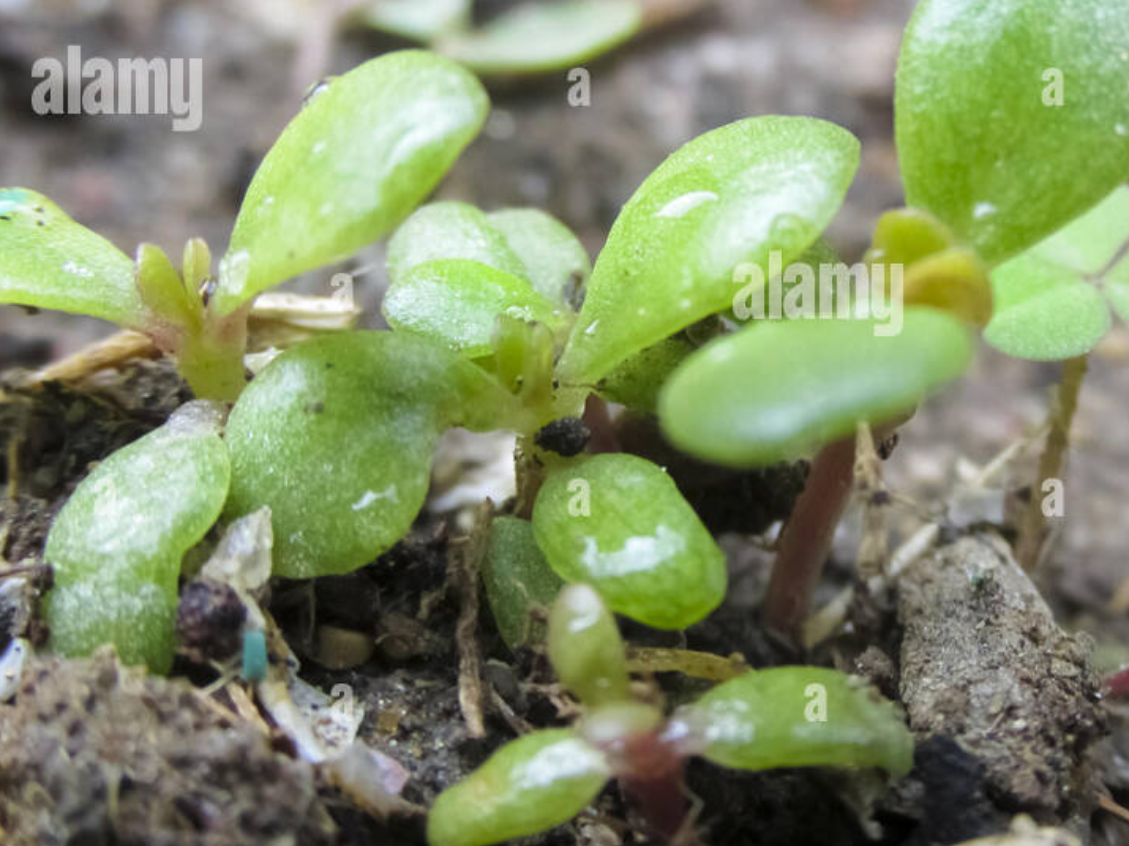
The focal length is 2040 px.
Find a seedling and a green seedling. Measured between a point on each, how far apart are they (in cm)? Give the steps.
Seedling: at (656, 737), depth ~ 7.1 cm
Green seedling: at (984, 229), depth ~ 7.8 cm
Offset in the image plane ~ 2.2 cm
Depth offset = 7.8 - 7.1 = 0.7 cm
Distance = sqrt(offset in the image plane**2 + depth offset**2) = sqrt(2.2**2 + 0.7**2) = 2.3 cm
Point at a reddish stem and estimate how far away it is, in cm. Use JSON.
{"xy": [809, 539], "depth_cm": 8.3}
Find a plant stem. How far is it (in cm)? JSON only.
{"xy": [1050, 461], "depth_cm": 9.0}
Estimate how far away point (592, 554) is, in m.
0.07
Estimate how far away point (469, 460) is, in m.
0.09
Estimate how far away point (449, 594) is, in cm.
8.3
